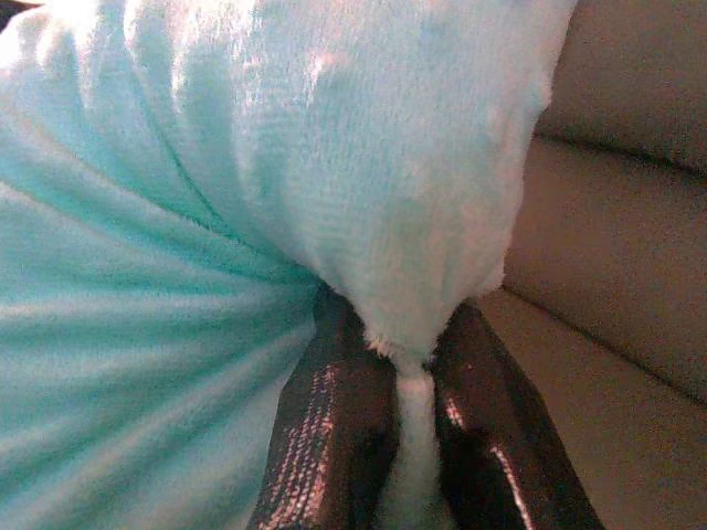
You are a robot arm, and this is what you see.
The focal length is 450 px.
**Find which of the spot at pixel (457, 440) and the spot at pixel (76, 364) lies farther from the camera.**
The spot at pixel (76, 364)

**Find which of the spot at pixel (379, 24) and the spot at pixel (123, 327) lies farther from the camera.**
The spot at pixel (123, 327)

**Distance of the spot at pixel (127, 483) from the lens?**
About 8.3 cm

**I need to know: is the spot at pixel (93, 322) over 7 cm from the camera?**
Yes

